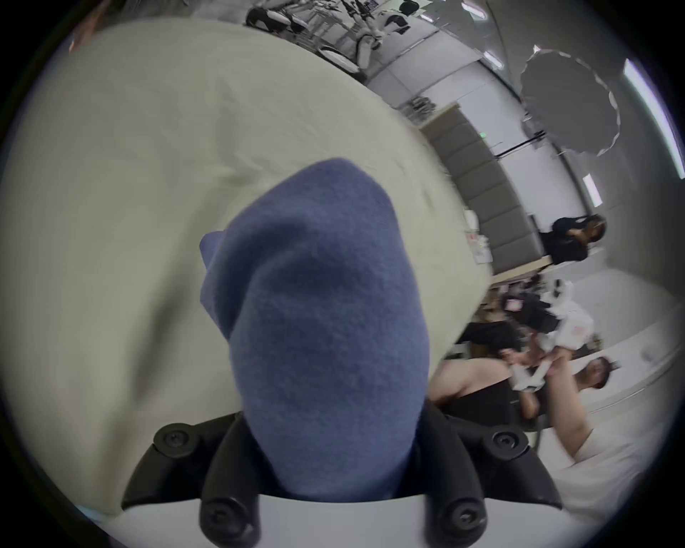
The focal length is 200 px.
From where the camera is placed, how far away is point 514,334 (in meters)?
0.960
